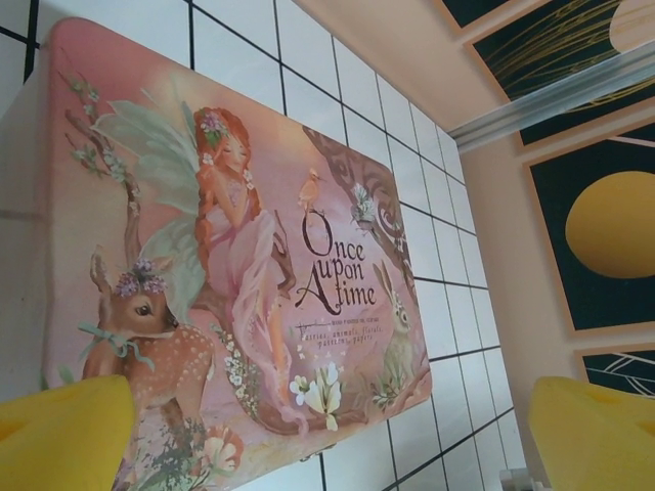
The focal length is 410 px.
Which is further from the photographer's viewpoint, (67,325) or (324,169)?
(324,169)

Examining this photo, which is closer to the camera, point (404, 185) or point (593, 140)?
point (404, 185)

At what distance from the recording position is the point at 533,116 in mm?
754

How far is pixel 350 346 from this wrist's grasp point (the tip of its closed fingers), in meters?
0.136

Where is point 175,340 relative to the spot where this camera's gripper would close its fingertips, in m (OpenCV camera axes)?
(-0.055, -0.001, 0.051)

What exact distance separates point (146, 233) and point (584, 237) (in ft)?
2.440

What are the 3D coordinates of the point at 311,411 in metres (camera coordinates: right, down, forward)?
(-0.007, 0.077, 0.190)

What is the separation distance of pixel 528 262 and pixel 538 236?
0.050 m

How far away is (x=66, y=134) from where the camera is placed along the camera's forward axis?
13.3 cm

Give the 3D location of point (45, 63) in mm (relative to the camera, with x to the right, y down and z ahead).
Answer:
(-97, -64, 139)

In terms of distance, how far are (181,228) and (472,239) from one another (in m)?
0.644

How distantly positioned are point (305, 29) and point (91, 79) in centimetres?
36.1

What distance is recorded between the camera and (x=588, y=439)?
7.4 centimetres

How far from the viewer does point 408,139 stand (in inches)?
23.88

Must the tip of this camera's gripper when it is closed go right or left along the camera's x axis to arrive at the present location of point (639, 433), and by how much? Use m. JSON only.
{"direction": "right", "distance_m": 0.050}

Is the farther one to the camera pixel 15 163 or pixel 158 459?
pixel 15 163

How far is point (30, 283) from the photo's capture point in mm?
128

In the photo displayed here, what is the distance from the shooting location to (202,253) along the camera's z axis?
164mm

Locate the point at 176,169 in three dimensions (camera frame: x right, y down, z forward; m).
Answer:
(-0.061, -0.032, 0.164)

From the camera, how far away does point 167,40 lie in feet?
0.948

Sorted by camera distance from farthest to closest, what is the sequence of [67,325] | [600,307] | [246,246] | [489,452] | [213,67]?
[600,307]
[489,452]
[213,67]
[246,246]
[67,325]

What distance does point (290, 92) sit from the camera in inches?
15.52

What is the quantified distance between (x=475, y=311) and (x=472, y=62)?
396 mm

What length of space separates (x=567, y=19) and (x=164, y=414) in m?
0.705

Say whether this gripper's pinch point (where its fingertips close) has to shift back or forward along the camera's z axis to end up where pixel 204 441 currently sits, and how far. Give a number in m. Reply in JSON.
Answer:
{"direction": "forward", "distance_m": 0.050}

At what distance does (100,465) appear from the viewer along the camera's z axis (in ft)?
0.272

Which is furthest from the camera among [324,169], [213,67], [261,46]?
[261,46]
